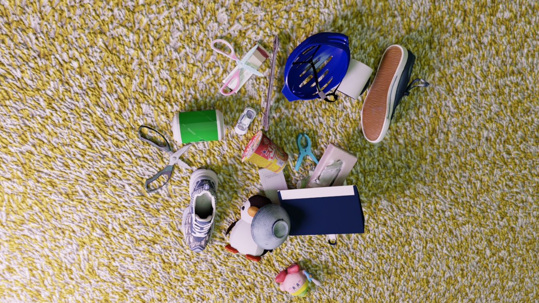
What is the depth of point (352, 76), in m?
1.10
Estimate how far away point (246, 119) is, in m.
1.12
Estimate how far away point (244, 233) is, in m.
1.14
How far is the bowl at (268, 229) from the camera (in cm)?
112.9
